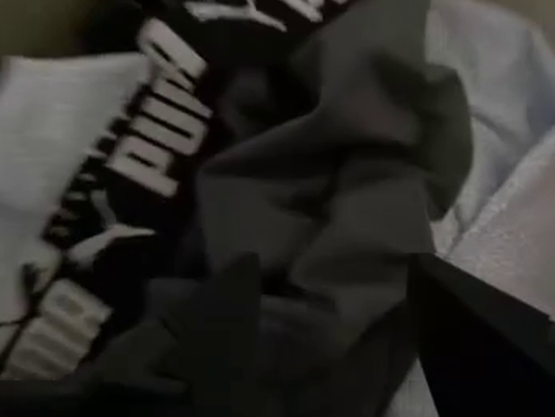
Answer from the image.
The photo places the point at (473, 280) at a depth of 90 mm.
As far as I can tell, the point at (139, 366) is 62 mm from the camera.
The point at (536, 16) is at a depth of 218 mm.
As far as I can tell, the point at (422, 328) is 98 mm from the camera.
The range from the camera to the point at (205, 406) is 65 mm.
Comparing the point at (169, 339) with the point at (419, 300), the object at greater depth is the point at (419, 300).
